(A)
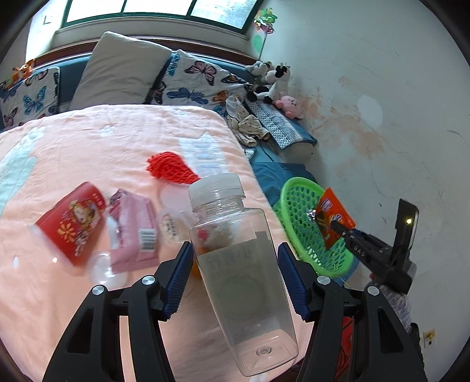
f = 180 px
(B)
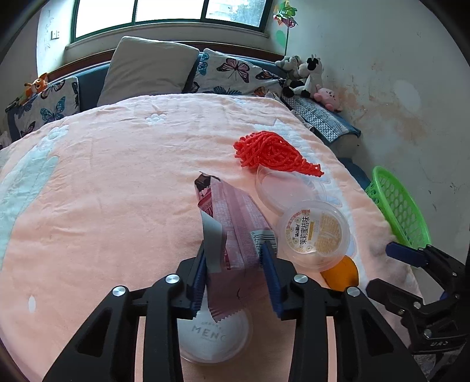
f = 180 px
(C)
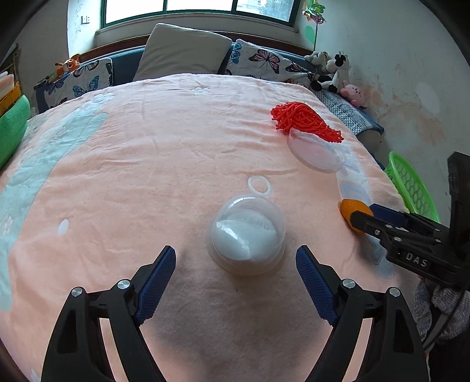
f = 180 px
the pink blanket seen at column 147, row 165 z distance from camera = 7 inches
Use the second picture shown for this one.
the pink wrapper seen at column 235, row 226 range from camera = 5 inches
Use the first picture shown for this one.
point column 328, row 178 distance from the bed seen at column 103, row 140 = 45 inches
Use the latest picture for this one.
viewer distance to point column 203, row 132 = 9 inches
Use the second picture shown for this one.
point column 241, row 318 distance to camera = 5 inches
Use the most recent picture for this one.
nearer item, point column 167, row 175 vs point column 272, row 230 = point column 272, row 230
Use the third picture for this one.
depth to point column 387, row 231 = 5 inches
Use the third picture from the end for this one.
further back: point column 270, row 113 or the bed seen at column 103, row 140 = point column 270, row 113
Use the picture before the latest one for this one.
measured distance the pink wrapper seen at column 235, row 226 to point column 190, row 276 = 2 inches
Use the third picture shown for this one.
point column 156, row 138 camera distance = 9 inches
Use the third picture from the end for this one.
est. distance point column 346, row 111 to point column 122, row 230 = 46 inches
